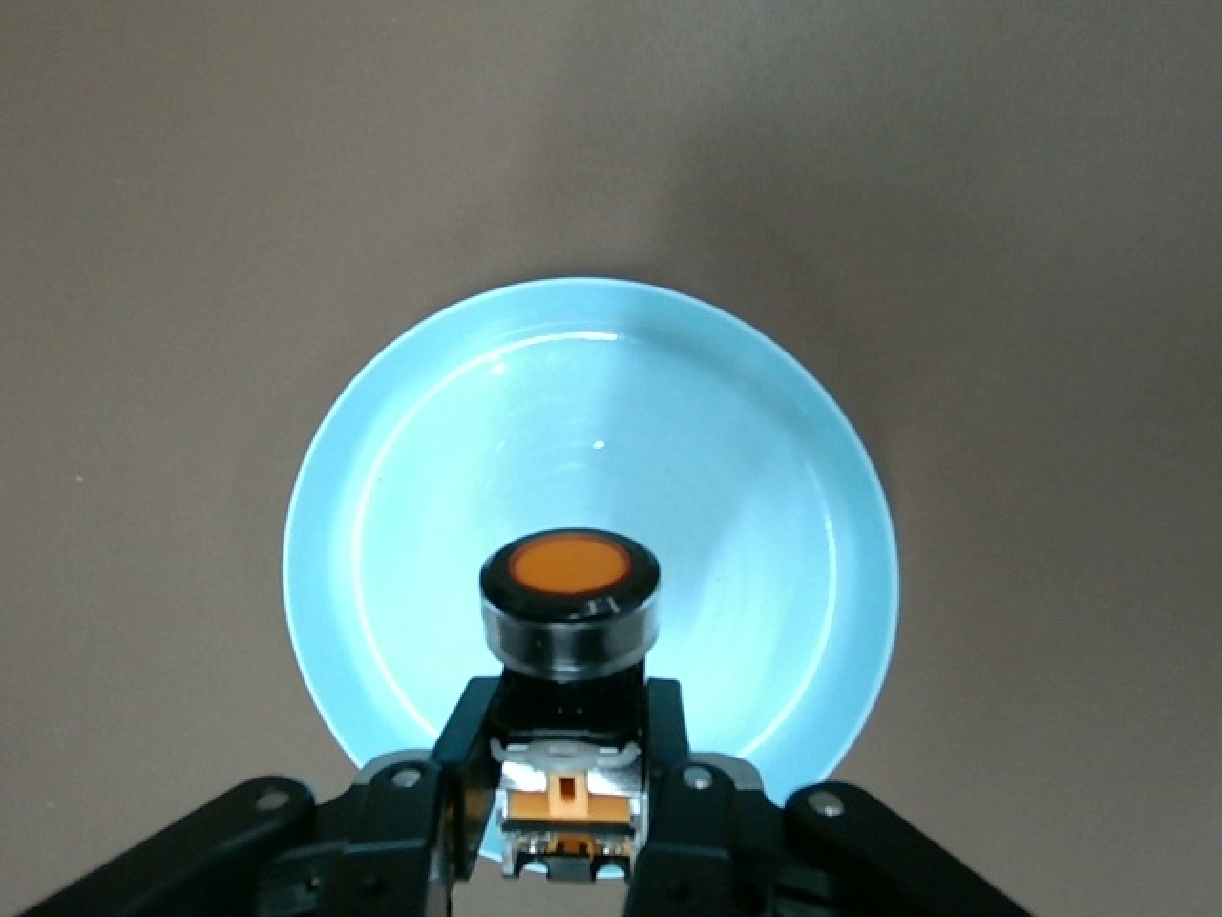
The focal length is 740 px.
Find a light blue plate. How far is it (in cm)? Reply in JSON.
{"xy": [617, 405], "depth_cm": 22.7}
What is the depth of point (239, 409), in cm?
24.3
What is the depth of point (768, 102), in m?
0.22
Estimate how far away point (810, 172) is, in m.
0.22
